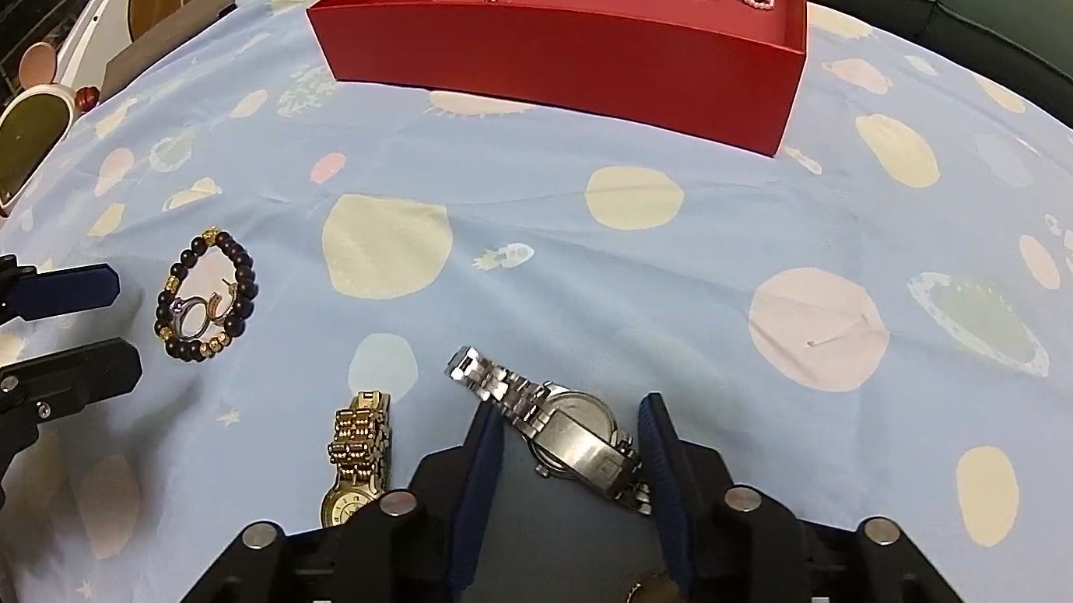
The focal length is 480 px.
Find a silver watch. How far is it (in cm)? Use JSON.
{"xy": [559, 432], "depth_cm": 11.2}
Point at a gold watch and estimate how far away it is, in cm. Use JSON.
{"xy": [357, 456], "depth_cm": 11.4}
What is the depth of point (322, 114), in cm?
21.7
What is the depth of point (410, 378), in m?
0.133
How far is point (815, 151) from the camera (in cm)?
17.4
